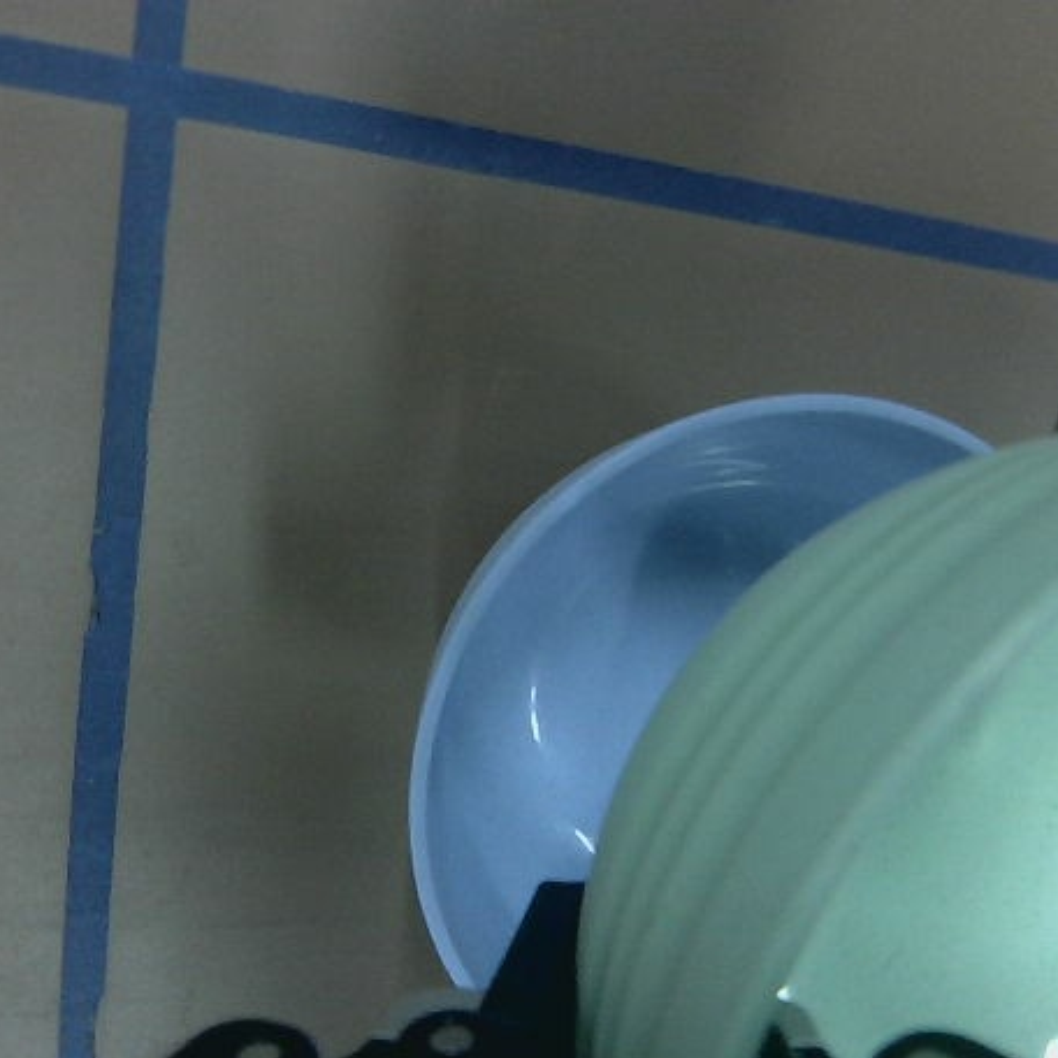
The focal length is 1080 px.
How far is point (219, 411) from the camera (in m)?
0.239
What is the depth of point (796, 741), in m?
0.105
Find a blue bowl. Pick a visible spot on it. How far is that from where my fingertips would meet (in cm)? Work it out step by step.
Where the fingertips would meet: pixel (590, 947), depth: about 16.0 cm
Blue bowl: pixel (571, 694), depth: about 25.8 cm
Forward = object depth - fingertip depth = 25.8 - 16.0 = 9.8 cm
Right of the fingertips: about 0.3 cm
Down from the fingertips: about -2.5 cm
Distance = sqrt(forward^2 + right^2 + down^2) = sqrt(9.8^2 + 0.3^2 + (-2.5)^2) = 10.1 cm
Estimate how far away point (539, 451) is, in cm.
25.7
